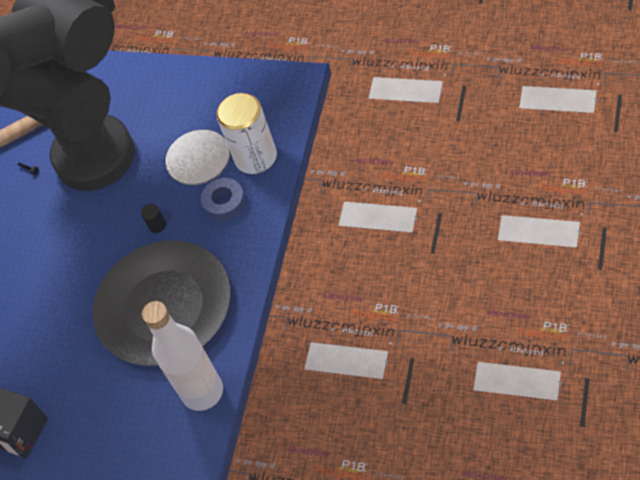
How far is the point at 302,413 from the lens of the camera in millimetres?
2606

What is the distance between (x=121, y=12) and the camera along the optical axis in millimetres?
3300

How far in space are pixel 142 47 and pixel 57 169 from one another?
136.7 centimetres

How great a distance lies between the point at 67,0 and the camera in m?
1.712

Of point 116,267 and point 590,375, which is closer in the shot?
point 116,267

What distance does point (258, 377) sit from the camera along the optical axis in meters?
2.667

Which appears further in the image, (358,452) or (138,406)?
(358,452)

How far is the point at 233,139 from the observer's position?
5.939 feet

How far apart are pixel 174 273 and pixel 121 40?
1.573 metres

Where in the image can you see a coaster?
(197, 157)

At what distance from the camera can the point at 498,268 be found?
270.3 cm

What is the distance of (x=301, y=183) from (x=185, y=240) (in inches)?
7.73

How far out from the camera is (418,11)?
3.123m

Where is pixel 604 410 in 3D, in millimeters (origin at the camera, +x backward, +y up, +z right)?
(-2494, -342, 571)

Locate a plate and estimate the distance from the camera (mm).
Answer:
(167,282), 1807 mm

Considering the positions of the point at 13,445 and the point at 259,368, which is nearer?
the point at 13,445

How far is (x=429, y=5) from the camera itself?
3127 mm

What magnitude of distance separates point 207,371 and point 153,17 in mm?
1824

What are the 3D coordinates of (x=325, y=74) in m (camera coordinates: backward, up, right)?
(-1.965, 0.262, 0.009)
